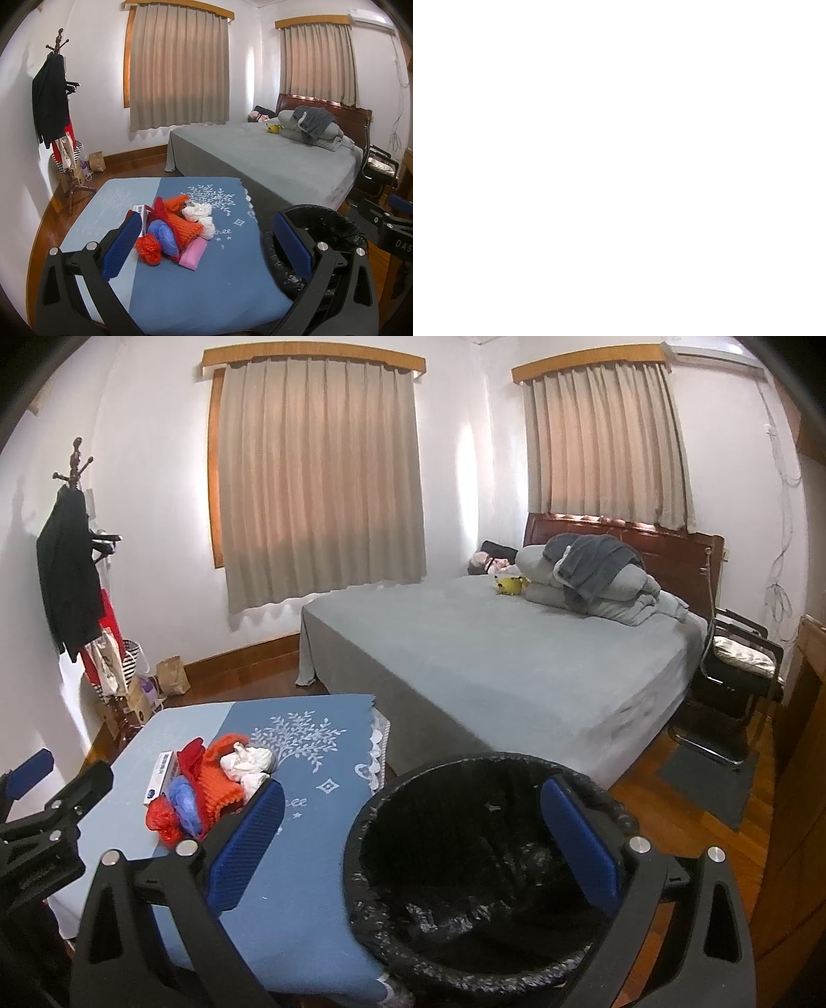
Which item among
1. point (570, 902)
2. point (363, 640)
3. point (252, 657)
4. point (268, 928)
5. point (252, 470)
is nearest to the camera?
point (268, 928)

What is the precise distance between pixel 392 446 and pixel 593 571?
194.3 centimetres

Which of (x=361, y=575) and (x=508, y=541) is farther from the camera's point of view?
(x=508, y=541)

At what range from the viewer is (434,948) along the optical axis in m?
0.330

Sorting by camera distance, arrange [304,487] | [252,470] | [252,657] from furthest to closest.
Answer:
[252,657] > [304,487] > [252,470]

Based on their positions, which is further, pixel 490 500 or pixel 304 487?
pixel 490 500

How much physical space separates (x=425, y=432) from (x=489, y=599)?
1915 millimetres

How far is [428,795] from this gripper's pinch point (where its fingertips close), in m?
0.318

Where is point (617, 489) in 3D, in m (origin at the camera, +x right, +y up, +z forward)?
(1.532, 1.497, 1.677)

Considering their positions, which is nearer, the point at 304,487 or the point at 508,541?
the point at 304,487

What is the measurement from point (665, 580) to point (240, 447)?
3.137 meters

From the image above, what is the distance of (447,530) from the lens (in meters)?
2.732

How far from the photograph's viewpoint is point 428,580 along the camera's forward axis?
9.282ft

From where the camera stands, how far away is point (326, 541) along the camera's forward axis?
83.97 inches

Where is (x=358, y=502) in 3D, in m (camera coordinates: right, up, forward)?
(-0.437, 1.431, 2.134)

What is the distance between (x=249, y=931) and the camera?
0.734 ft

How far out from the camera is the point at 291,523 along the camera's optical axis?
1932 mm

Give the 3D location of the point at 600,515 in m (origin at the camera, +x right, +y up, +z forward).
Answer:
(1.467, 1.362, 1.909)

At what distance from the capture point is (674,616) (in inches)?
53.57

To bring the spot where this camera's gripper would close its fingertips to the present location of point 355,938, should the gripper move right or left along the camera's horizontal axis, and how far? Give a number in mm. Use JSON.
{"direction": "left", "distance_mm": 58}

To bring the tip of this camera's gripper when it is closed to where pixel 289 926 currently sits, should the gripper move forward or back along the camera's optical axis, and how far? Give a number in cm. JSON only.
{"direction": "forward", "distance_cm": 10.9}

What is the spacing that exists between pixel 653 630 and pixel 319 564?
218.4 centimetres

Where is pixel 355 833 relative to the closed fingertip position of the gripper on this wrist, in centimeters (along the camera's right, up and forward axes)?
(-7.0, -13.3, 20.8)

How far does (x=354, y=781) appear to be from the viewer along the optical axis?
446 millimetres

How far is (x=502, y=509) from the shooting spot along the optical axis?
2832mm

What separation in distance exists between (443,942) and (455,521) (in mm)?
3118

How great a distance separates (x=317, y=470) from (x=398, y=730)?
80.79 inches
